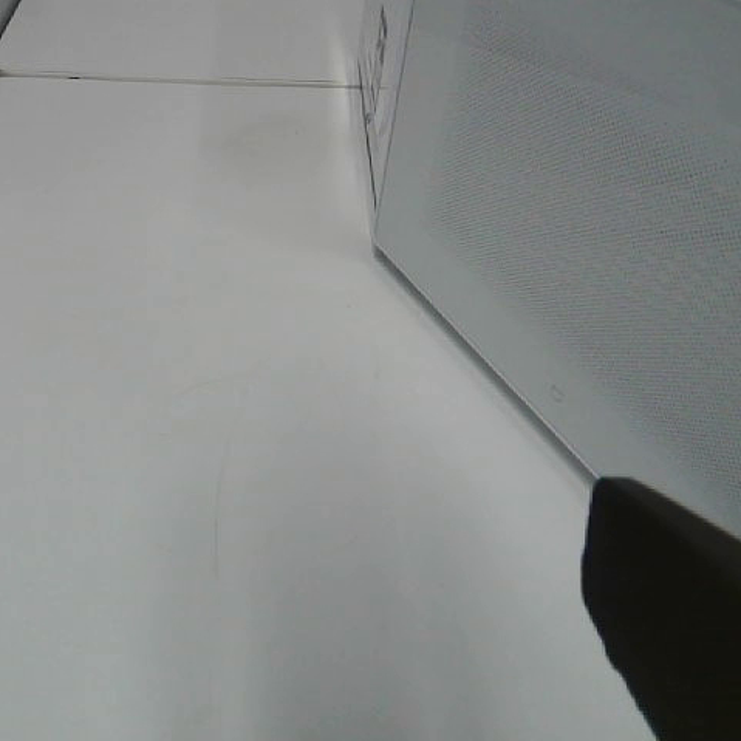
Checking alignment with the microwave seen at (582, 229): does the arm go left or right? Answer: Right.
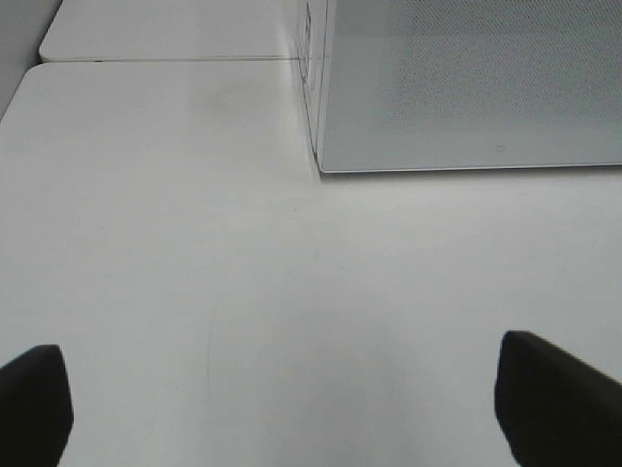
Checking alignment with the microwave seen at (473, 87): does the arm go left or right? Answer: Right.
